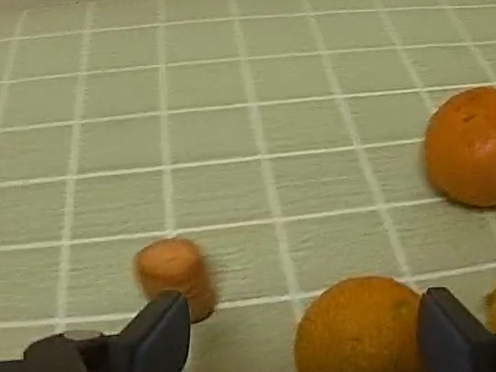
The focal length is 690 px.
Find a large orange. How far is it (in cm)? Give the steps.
Position in the image: (479, 132)
Edges: (481, 86), (481, 207)
Size in the image = 207 - 86 = 121 px
Real size ≈ 4.3 cm
Distance from the camera = focal length * real size / size in the image = 690 * 4.3 / 121 = 24.5 cm
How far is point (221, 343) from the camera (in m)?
0.198
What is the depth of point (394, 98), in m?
0.298
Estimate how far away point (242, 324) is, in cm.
20.5
